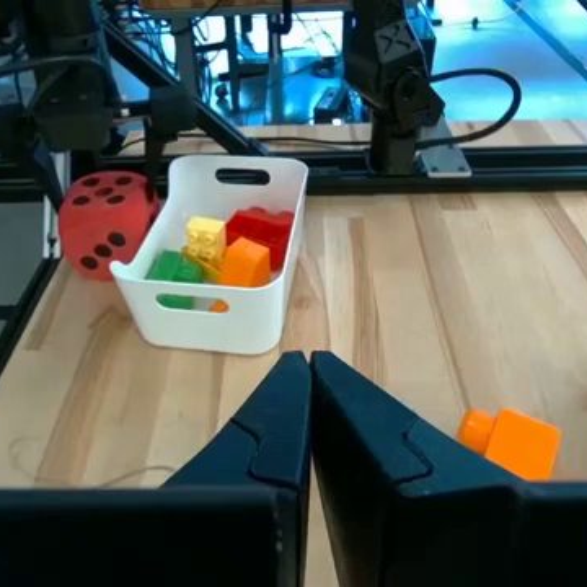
Prompt: I'm curious how wide the red die near (108,212) is.
A. 13.5 cm
B. 40.6 cm
C. 7.8 cm
D. 23.4 cm
Response: C

Prompt: Based on this photo, what's the distance between the white bin near (242,331) and the red die near (108,212)?
A. 9.0 cm
B. 29.4 cm
C. 53.2 cm
D. 16.3 cm
Response: D

Prompt: depth of the orange block near (514,439)
A. 72.0 cm
B. 33.6 cm
Response: B

